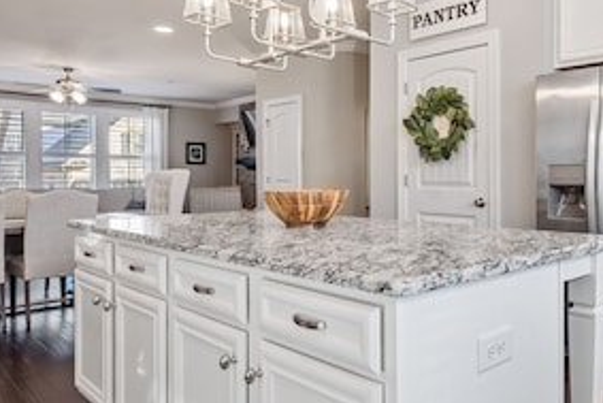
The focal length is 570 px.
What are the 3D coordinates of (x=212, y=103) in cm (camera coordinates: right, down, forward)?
(-161, -185, 1127)

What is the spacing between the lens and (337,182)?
20.2 ft

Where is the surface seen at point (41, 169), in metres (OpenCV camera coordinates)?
(-4.02, -0.49, 9.67)

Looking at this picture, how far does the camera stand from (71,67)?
312 inches

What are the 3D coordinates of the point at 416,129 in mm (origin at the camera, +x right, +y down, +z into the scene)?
(804, -490, 3849)

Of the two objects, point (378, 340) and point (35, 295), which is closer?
point (378, 340)

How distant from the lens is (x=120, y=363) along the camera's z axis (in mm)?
2247

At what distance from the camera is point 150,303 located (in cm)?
201

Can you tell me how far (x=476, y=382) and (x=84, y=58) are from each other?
715cm

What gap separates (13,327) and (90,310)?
237 centimetres

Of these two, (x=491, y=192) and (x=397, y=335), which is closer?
(x=397, y=335)

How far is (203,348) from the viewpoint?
1.70m

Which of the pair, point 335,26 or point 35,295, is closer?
point 335,26

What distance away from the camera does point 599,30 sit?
3090 mm

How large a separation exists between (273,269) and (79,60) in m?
6.95

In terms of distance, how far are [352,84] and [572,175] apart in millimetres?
3476

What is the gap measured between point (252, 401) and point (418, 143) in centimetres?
271

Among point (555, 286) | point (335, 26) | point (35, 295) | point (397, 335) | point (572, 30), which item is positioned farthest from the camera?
point (35, 295)

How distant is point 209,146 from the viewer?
11309mm

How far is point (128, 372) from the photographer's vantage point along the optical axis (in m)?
2.18

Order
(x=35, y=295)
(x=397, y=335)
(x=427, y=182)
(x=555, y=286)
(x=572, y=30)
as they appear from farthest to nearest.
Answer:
(x=35, y=295), (x=427, y=182), (x=572, y=30), (x=555, y=286), (x=397, y=335)

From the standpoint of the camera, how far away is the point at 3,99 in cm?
926

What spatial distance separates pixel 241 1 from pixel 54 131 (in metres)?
8.35
